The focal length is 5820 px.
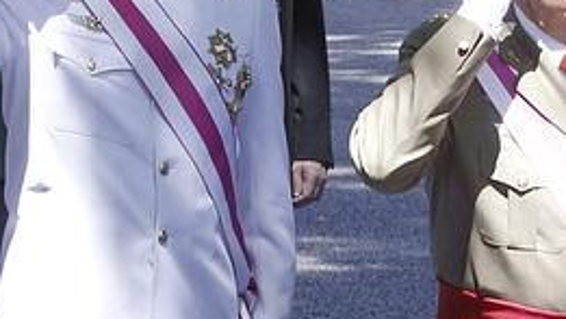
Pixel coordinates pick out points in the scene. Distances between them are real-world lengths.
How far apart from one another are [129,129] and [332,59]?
18180mm

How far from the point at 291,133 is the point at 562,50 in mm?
3184

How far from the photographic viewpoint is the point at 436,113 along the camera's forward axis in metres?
9.32

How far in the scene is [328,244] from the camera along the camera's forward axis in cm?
2080

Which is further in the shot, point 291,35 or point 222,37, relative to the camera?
point 291,35

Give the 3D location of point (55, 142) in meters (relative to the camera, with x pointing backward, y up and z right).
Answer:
(-9.77, 0.03, -0.38)

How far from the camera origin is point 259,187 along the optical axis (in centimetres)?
1014

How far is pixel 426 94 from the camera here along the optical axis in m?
9.34

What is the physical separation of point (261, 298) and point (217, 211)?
25 centimetres

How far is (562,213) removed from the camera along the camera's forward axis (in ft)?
30.8

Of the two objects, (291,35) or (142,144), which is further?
(291,35)

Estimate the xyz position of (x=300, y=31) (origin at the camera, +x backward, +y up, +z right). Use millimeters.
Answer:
(-13466, 296, 40)

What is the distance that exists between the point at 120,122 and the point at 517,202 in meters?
0.78

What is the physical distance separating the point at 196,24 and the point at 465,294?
0.81m

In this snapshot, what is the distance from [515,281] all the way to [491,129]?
300 mm

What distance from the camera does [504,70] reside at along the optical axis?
31.5 feet

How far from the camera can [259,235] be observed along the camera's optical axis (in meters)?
10.2

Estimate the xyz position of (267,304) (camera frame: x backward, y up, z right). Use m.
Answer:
(-10.18, -0.25, -0.03)

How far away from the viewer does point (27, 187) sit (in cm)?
977

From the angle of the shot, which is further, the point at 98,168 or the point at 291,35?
the point at 291,35

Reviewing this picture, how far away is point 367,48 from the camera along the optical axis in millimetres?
28496
